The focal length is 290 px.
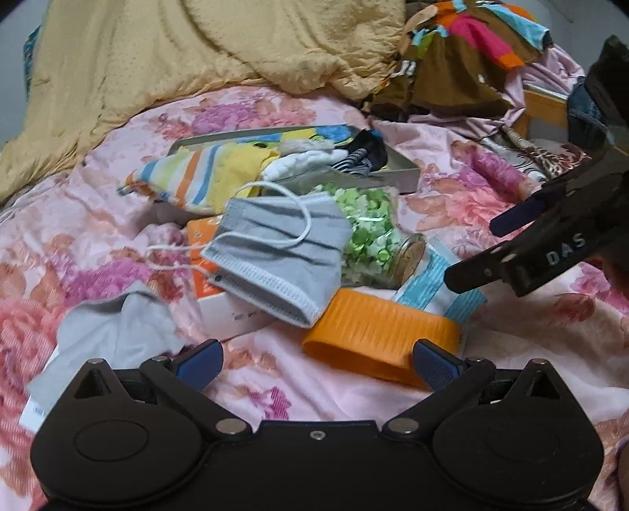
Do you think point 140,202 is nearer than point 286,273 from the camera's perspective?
No

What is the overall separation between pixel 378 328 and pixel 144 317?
14.6cm

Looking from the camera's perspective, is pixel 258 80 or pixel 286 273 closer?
pixel 286 273

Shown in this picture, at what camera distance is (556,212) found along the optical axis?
11.2cm

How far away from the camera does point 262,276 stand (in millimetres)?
171

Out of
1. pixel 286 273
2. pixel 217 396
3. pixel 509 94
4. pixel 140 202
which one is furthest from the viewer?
pixel 509 94

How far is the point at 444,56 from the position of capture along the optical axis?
43.1cm

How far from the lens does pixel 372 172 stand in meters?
0.349

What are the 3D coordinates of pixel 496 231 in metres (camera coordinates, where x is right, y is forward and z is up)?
(0.161, 0.229, 0.035)

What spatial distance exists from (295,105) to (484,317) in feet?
1.825

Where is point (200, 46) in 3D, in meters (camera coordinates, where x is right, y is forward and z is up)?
(-0.303, 0.547, 0.579)

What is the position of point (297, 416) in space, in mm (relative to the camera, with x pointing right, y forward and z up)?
(-12, 159, -86)

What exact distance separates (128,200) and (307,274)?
0.352 metres

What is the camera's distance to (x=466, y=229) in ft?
0.903

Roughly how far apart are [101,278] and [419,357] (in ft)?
0.902

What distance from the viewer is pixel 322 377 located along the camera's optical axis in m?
0.180

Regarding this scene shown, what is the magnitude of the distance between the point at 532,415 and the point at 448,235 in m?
0.245

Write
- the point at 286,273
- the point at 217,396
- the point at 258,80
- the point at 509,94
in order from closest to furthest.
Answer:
the point at 217,396
the point at 286,273
the point at 509,94
the point at 258,80

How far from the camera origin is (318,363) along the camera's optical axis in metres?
0.184

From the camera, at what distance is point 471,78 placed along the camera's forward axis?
39.5 centimetres

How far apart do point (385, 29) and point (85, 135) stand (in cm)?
74.5

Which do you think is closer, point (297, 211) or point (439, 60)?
point (297, 211)

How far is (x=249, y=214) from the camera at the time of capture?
17.8 cm
